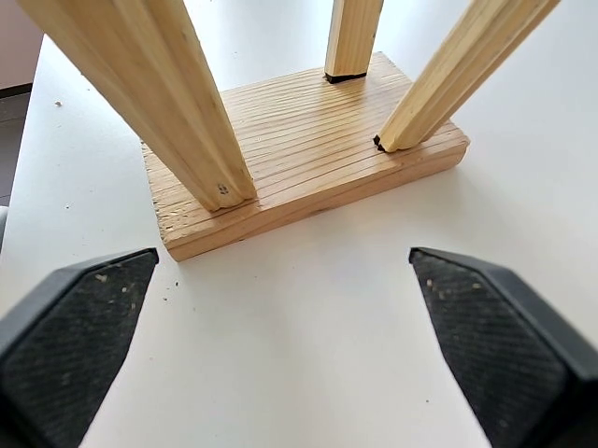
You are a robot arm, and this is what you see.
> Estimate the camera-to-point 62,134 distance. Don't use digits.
Two hundred forty-seven millimetres.
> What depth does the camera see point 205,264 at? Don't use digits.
One hundred eighty-six millimetres.
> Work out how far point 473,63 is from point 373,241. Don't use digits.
One hundred eight millimetres.
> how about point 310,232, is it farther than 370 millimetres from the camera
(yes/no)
No.
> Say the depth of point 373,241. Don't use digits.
One hundred ninety-three millimetres.
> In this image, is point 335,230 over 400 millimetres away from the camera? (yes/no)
No.
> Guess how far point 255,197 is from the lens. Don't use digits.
One hundred eighty-three millimetres.
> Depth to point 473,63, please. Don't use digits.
One hundred thirty-seven millimetres.
